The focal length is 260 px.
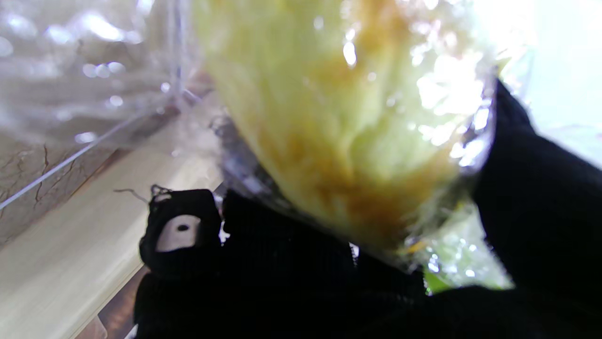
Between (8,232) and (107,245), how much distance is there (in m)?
0.122

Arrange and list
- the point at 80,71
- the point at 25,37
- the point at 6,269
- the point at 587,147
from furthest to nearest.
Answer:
the point at 587,147
the point at 6,269
the point at 80,71
the point at 25,37

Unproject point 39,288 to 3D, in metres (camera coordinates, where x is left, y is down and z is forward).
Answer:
(0.405, 0.186, 0.390)

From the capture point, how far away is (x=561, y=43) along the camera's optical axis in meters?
0.590

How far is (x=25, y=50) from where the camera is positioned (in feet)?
0.734

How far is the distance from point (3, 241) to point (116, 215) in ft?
0.463

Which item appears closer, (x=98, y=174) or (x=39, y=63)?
(x=39, y=63)

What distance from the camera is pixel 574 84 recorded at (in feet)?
1.859

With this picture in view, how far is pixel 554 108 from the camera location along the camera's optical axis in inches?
21.93

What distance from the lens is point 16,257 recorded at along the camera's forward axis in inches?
15.36

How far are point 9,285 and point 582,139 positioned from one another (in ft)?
3.586

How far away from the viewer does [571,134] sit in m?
0.545

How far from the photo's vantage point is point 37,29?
220mm

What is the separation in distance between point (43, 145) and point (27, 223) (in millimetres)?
167

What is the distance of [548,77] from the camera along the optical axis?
22.56 inches

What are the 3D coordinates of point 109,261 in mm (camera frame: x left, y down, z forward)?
(313, 151, 416)

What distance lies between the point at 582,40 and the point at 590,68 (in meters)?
0.074

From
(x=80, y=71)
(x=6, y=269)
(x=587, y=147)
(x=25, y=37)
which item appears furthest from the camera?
(x=587, y=147)

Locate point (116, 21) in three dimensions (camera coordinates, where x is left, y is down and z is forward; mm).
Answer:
(201, -160, 276)

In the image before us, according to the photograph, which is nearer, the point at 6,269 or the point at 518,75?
the point at 6,269

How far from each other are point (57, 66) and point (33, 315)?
0.384m

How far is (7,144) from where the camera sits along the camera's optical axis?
0.269 metres

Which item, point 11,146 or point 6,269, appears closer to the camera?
point 11,146
